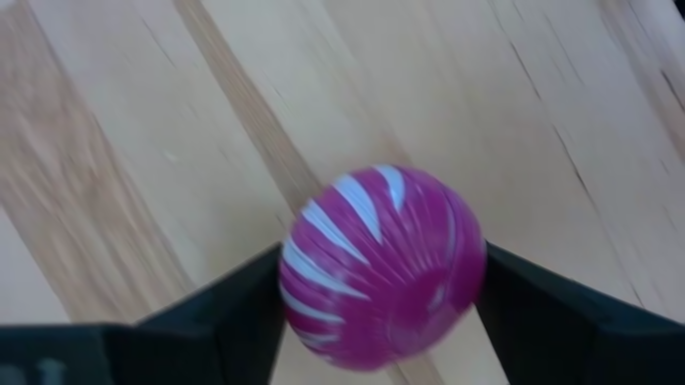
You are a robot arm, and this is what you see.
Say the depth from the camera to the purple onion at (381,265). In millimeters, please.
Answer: about 75 millimetres
